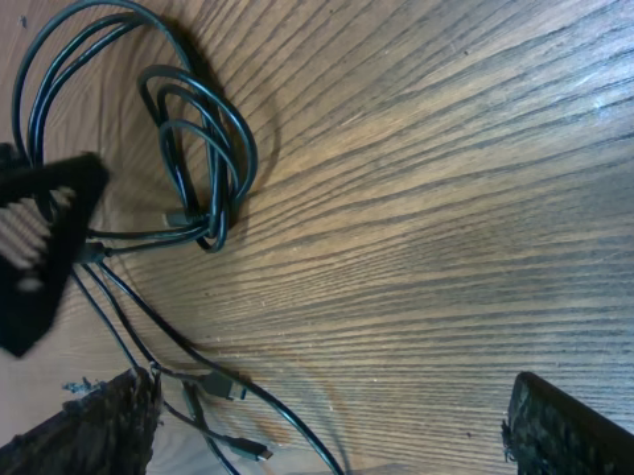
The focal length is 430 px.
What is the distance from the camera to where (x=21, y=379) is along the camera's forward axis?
2.548 feet

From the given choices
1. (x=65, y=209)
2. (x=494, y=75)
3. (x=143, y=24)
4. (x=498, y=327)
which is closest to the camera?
(x=494, y=75)

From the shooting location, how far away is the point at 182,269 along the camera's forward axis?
303 mm

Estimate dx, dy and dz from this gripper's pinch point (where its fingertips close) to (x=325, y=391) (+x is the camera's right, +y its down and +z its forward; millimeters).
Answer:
(0, 51, 143)

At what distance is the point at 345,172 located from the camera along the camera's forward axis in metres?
0.188

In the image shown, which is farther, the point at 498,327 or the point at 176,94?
the point at 176,94

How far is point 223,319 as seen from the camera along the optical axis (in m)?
0.286

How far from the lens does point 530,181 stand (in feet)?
0.454

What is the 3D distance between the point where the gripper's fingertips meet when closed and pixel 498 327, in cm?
9.1

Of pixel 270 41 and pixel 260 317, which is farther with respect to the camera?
pixel 260 317

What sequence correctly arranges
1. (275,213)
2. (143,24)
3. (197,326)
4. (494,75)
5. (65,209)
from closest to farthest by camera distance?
1. (494,75)
2. (65,209)
3. (275,213)
4. (143,24)
5. (197,326)

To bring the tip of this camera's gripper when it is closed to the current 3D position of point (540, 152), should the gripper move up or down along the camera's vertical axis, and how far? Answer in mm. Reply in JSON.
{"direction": "up", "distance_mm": 62}

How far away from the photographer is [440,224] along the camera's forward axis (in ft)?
0.540

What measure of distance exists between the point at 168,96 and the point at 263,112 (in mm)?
80

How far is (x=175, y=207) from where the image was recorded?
28.8 cm

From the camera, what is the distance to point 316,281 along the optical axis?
219 millimetres

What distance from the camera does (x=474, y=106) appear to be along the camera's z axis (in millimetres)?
144

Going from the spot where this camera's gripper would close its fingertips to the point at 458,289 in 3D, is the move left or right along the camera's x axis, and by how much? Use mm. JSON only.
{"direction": "right", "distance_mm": 51}

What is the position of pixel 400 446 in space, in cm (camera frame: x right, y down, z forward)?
(4.2, 10.4, 21.1)

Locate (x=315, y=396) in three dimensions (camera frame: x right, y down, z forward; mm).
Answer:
(-1, 91, 245)

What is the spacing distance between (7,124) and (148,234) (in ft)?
0.900

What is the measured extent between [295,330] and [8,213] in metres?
0.141

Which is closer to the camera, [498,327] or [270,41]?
[498,327]

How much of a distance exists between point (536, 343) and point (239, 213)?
16.3 cm

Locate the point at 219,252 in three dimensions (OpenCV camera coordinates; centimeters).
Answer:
(-5.9, 0.9, 26.7)

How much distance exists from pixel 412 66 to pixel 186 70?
129 millimetres

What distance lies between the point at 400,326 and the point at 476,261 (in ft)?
0.163
